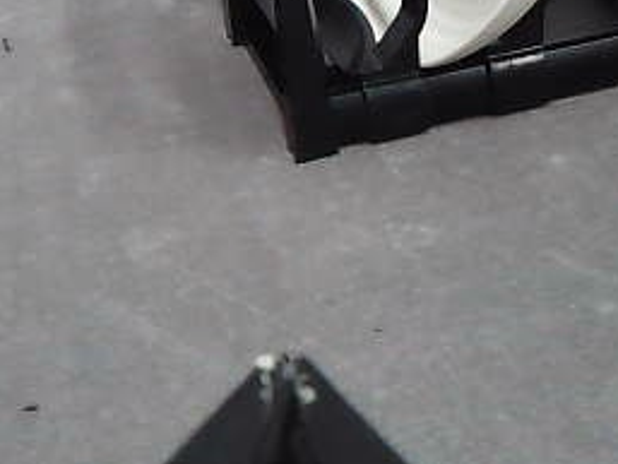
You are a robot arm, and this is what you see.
(1) Could you check which is nearer to the camera, the point at [496, 421] or the point at [152, 131]? Reply in plain English.
Solution: The nearer one is the point at [496, 421].
(2) Could you check which is nearer to the camera, the point at [424, 268] or the point at [183, 34]? Reply in plain English.
Solution: The nearer one is the point at [424, 268].
(3) Could you check which is nearer to the camera, the point at [140, 304] or the point at [518, 49]? Reply in plain English.
Solution: The nearer one is the point at [140, 304].
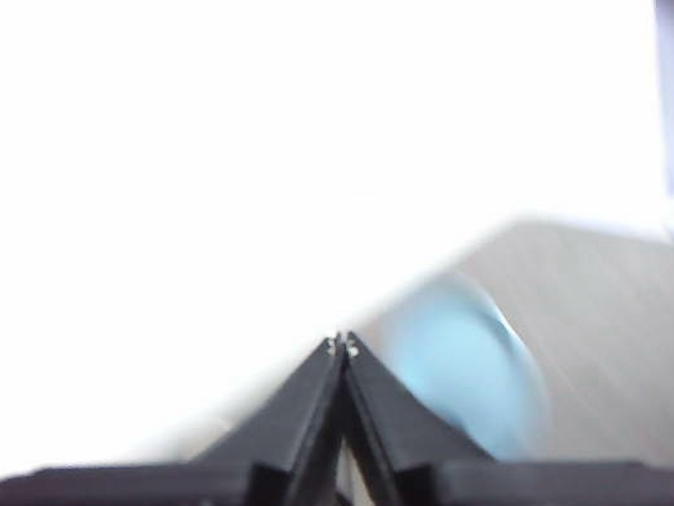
(4) Could you check which is nearer to the camera, the point at [545, 365] or the point at [454, 23]? Reply in plain English.
Solution: The nearer one is the point at [545, 365].
(5) Could you check which is nearer to the camera, the point at [121, 235] or the point at [197, 415]? Reply in plain English.
Solution: The nearer one is the point at [121, 235].
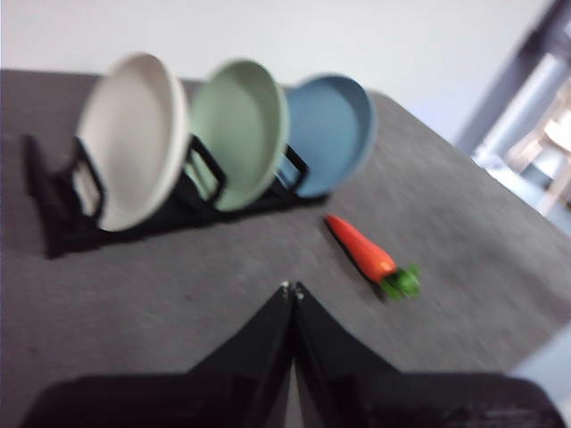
(6) Could you check which is nearer to the camera, the point at [443, 67] or the point at [443, 153]? Reply in plain English.
Solution: The nearer one is the point at [443, 153].
(7) Could you check which is nearer to the camera, the point at [142, 36] or the point at [248, 183]? Reply in plain English.
Solution: The nearer one is the point at [248, 183].
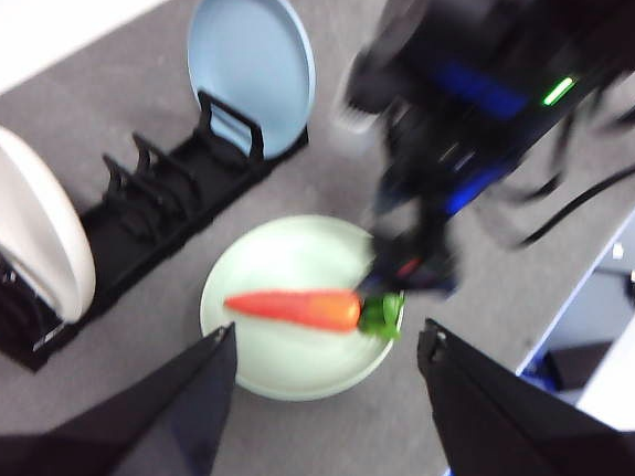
(8) Could you check which is nearer to the camera, the point at [622, 131] or the point at [328, 313]? Reply in plain English.
Solution: The nearer one is the point at [328, 313].
(9) Could you check which is nearer to the camera, the point at [304, 437] or the point at [64, 71]? Reply in plain English.
Solution: The nearer one is the point at [304, 437].
